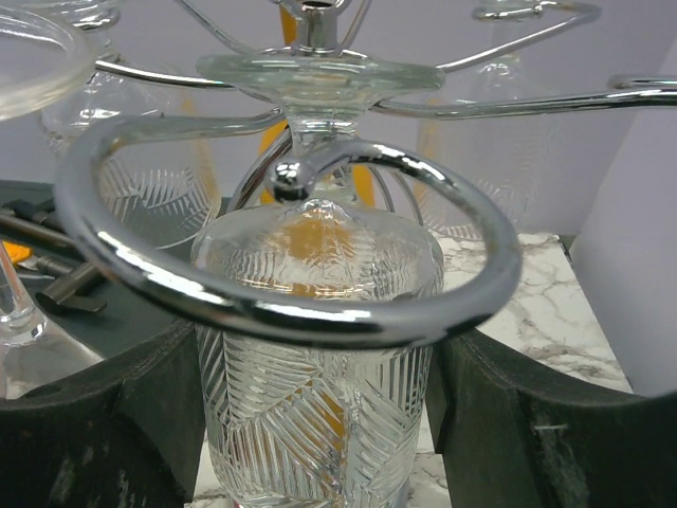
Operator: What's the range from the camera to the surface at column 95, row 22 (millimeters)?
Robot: 154
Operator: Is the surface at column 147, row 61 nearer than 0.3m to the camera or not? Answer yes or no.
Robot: No
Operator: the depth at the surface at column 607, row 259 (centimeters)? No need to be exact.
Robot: 54
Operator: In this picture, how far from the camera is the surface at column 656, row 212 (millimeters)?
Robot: 460
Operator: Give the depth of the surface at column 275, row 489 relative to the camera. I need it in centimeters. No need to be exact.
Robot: 11
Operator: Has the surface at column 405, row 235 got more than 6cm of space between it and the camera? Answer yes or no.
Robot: Yes
